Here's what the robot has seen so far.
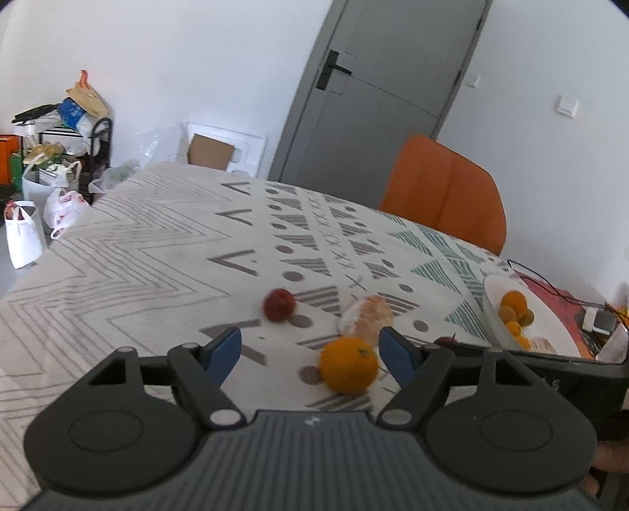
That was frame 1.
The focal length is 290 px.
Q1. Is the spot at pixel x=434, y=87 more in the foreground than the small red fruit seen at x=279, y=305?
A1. no

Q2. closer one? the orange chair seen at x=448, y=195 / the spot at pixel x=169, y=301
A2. the spot at pixel x=169, y=301

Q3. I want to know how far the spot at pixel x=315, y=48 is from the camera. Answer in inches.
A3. ~47.8 in

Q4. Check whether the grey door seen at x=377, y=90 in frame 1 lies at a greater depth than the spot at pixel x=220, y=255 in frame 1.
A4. yes

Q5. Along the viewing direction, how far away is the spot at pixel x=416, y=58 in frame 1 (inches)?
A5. ~50.4 in

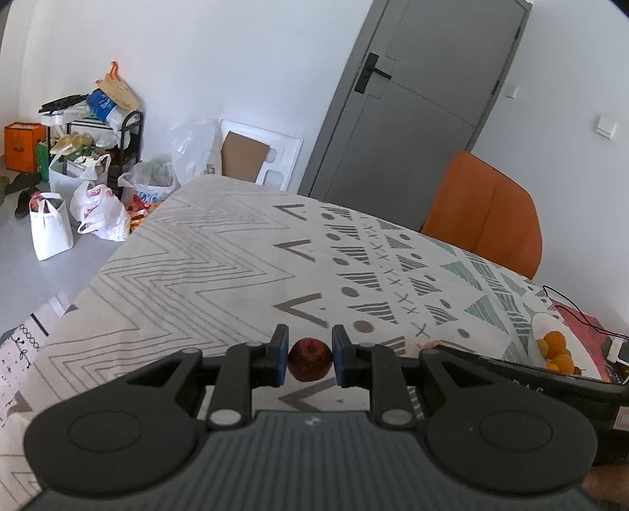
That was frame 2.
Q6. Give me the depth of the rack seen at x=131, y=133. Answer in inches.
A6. ~49.9 in

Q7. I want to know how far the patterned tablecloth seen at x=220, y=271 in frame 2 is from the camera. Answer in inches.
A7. ~9.5 in

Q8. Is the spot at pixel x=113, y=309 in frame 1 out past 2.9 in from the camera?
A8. yes

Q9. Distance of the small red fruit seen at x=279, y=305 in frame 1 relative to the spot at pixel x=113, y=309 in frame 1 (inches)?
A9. ~4.7 in

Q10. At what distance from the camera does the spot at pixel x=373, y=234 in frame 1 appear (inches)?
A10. ~15.7 in

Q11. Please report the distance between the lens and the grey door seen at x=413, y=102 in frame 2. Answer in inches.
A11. ~53.1 in

